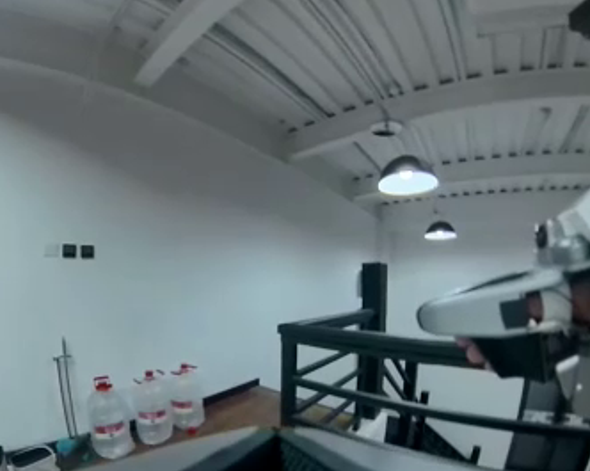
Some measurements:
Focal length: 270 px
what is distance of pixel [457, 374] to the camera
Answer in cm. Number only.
416.4
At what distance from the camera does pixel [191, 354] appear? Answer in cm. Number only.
189.1
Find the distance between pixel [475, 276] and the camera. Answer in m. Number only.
4.877
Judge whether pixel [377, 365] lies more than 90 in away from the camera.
no
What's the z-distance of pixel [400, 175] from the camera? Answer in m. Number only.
2.061
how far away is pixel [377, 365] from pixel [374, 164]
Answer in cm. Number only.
319.3
